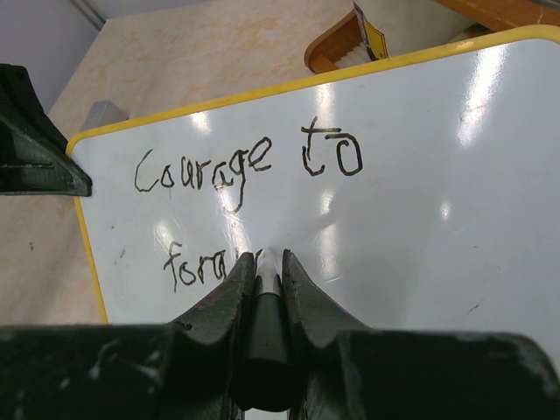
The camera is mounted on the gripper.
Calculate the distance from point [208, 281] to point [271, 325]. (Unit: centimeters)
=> 17.6 cm
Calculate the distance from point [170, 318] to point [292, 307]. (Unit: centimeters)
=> 21.7 cm
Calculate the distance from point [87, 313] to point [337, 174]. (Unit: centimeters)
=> 39.6 cm
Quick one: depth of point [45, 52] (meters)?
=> 0.720 m
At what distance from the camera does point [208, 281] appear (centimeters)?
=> 25.7 cm
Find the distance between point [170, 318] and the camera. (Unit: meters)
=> 0.278 m
